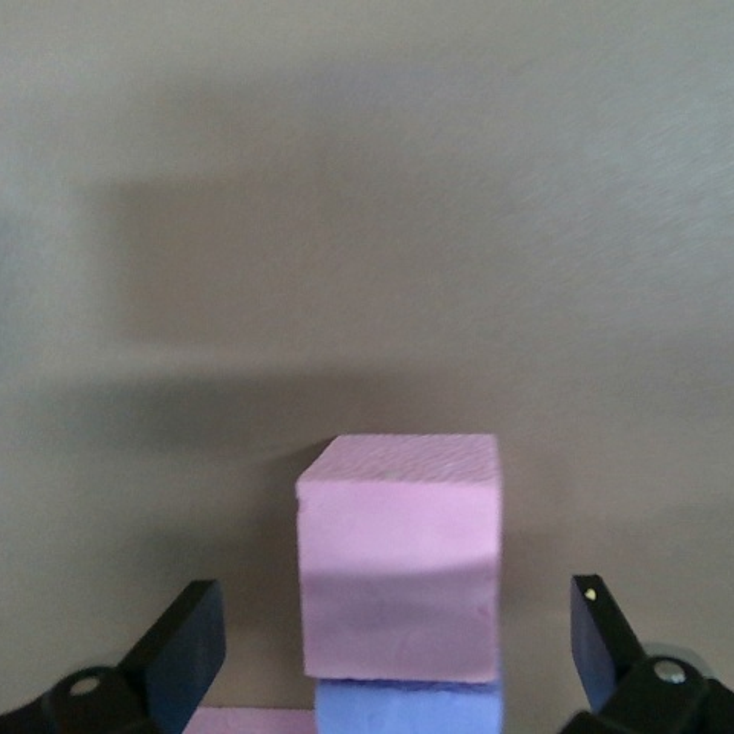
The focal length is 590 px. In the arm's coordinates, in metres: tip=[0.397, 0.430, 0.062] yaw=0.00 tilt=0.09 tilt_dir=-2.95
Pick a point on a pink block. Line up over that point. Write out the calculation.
Pink block: pixel (398, 511)
Where the gripper would land: (398, 584)
Gap right in the picture ≈ 0.000 m
Gap up in the picture ≈ 0.022 m
Picture right, in the arm's axes = (cos(yaw), sin(yaw)) = (cos(0.00), sin(0.00)) = (1.000, 0.000)
Picture up, in the arm's axes = (-sin(yaw), cos(yaw)) = (0.000, 1.000)
Move = gap right × picture right + gap up × picture up = 0.000 × (1.000, 0.000) + 0.022 × (0.000, 1.000) = (0.000, 0.022) m
Target = tip + move = (0.397, 0.430) + (0.000, 0.022) = (0.397, 0.452) m
Length of the move = √(0.000² + 0.022²) = 0.022 m
Already lined up (within 0.02 m)? 0.022 ≥ 0.02, so no
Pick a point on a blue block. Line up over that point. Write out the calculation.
Blue block: pixel (350, 707)
Where the gripper would land: (398, 584)
Gap right in the picture ≈ -0.015 m
Gap up in the picture ≈ -0.038 m
Picture right, in the arm's axes = (cos(yaw), sin(yaw)) = (cos(0.00), sin(0.00)) = (1.000, 0.000)
Picture up, in the arm's axes = (-sin(yaw), cos(yaw)) = (0.000, 1.000)
Move = gap right × picture right + gap up × picture up = -0.015 × (1.000, 0.000) + (-0.038) × (0.000, 1.000) = (-0.015, -0.038) m
Target = tip + move = (0.397, 0.430) + (-0.015, -0.038) = (0.382, 0.392) m
Length of the move = √((-0.015)² + (-0.038)²) = 0.041 m
Already lined up (within 0.02 m)? 0.041 ≥ 0.02, so no
